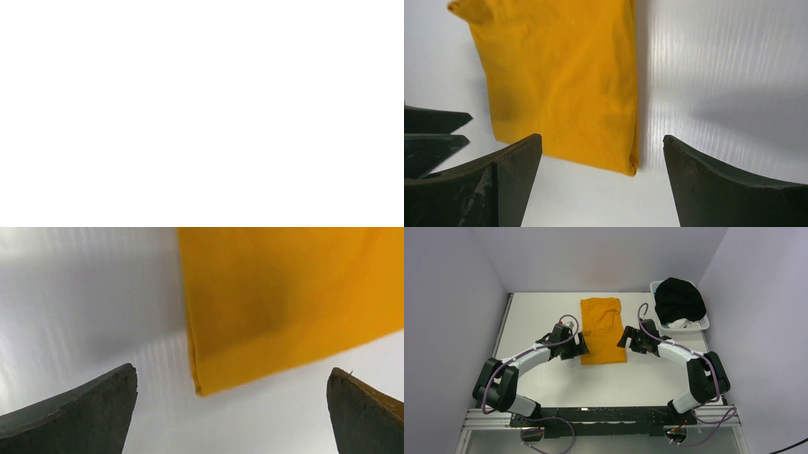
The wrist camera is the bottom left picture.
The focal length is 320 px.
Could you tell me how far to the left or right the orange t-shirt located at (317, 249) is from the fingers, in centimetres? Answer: Should be 5 cm to the right.
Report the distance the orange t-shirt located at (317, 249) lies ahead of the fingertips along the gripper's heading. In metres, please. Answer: 0.09 m along the approach axis.
